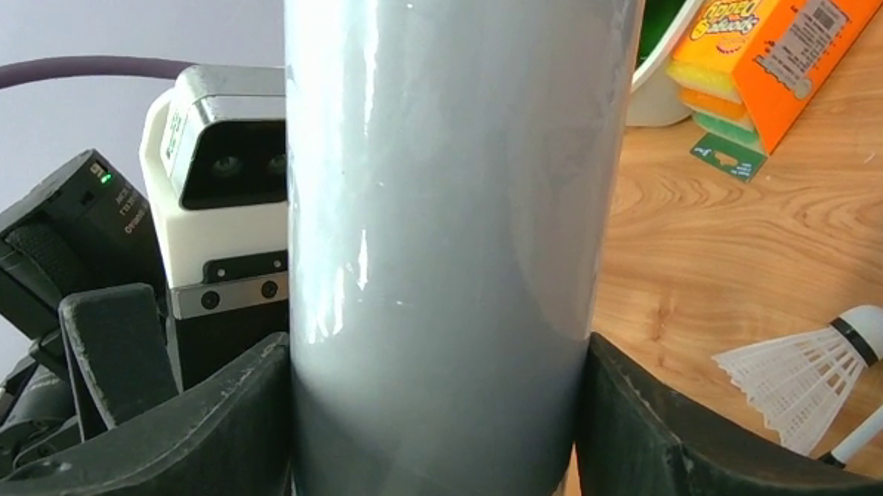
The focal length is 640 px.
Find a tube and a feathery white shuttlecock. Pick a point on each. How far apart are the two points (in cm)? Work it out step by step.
Tube: at (463, 19), depth ≈ 8.0 cm
Feathery white shuttlecock: at (793, 372), depth ≈ 29.9 cm
Gap in the image plane ≈ 18.6 cm
Depth gap = 29.9 - 8.0 = 21.9 cm
Straight-line distance = sqrt(gap in the image plane^2 + depth gap^2) = sqrt(18.6^2 + 21.9^2) = 28.7 cm
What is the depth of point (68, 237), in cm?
23.4
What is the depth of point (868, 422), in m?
0.281
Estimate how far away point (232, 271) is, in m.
0.210
